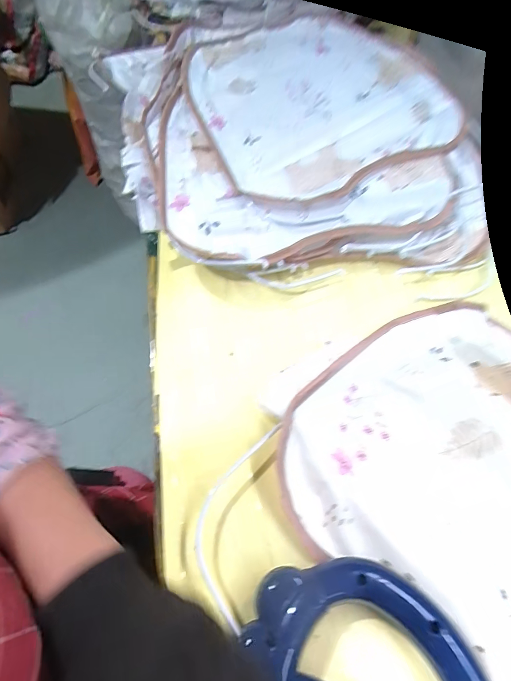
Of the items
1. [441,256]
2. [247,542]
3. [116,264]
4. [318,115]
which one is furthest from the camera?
[116,264]

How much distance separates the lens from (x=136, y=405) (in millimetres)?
1085

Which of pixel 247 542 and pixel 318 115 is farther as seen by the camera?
pixel 318 115

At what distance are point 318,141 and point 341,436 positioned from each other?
1.236ft

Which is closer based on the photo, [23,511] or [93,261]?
[23,511]

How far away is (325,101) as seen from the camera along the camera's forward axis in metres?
0.509

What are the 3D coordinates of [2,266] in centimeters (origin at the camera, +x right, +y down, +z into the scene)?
(-99.3, -29.2, 141.5)

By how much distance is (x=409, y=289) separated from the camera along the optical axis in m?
0.439

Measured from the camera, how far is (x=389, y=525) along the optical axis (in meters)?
0.295

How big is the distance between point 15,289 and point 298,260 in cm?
142.8

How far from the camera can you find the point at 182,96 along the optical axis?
1.717 feet

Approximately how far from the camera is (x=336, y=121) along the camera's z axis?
1.611ft

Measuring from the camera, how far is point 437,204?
0.444m

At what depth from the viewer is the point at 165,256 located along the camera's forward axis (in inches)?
17.63

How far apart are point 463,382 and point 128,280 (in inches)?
51.06

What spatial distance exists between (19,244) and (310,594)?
5.296ft

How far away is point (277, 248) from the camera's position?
416 millimetres

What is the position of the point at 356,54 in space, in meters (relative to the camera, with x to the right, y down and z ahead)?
(0.154, -0.435, 0.549)

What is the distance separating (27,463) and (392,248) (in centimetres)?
43.5

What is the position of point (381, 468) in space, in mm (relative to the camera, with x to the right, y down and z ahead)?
(113, 115, 322)

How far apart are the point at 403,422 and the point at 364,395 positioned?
1.71 inches

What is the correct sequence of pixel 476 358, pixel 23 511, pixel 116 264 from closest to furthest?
pixel 23 511, pixel 476 358, pixel 116 264

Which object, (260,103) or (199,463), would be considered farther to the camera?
(260,103)
